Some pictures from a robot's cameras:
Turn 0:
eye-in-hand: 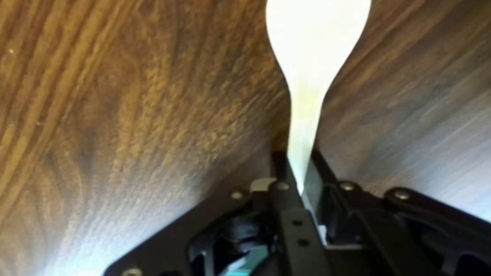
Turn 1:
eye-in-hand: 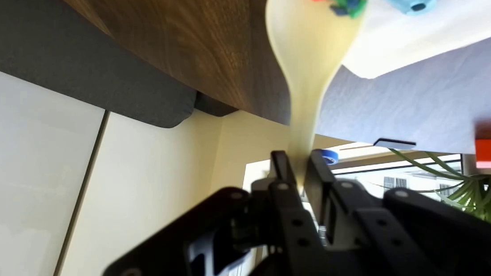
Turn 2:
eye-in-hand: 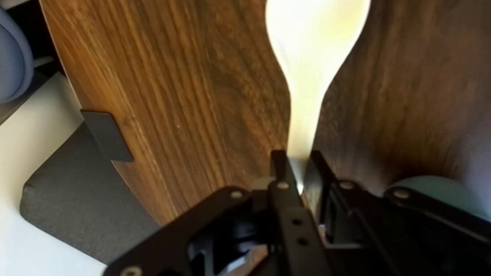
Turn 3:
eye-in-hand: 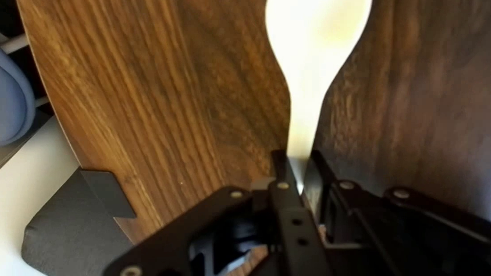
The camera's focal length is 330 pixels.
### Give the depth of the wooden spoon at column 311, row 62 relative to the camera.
13.8 centimetres

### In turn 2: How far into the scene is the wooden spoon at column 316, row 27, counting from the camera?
13.1 centimetres

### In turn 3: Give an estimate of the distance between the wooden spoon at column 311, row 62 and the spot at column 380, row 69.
3.0 centimetres

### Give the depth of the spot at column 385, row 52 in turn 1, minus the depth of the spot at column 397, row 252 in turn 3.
19.5 centimetres

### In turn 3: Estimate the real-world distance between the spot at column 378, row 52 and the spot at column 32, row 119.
160.2 centimetres

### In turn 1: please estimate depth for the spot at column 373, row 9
23.5 centimetres

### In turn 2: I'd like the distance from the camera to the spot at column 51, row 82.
171.0 centimetres

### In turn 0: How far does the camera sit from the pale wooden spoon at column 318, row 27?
13.2 centimetres

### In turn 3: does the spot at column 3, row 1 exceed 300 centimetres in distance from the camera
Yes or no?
no

